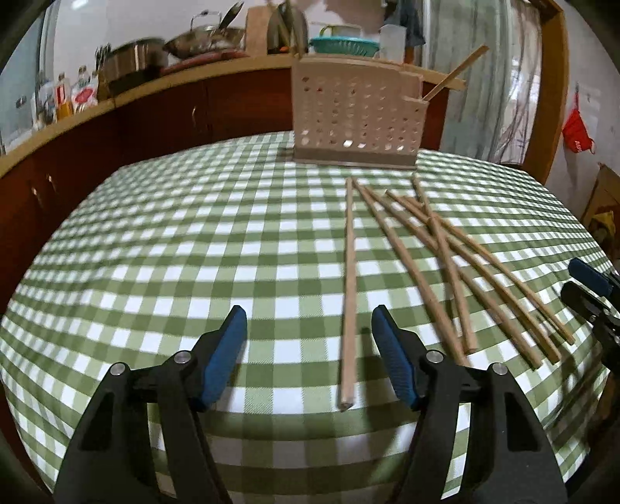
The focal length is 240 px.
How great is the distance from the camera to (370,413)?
0.310 ft

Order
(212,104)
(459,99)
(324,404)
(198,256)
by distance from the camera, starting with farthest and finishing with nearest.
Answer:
(459,99), (212,104), (198,256), (324,404)

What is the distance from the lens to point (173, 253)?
0.178 metres

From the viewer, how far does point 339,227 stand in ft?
0.679

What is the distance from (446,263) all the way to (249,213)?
0.180m

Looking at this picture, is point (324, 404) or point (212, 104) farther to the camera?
point (212, 104)

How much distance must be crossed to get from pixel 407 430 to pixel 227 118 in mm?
754

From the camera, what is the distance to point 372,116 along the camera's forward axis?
0.265 meters

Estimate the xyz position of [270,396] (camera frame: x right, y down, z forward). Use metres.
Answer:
(-0.020, 0.073, 0.103)

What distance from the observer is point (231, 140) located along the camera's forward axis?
47.1 cm

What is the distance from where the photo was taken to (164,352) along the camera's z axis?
0.375 feet

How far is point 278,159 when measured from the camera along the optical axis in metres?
0.331

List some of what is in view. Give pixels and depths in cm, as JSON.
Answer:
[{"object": "green-and-white checked table", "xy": [174, 252], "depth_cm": 17.9}]

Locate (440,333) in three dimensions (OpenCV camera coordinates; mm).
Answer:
(82, 52, 128)

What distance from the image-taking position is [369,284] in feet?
0.515

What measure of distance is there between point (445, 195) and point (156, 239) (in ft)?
1.091

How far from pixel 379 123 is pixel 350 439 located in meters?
0.323
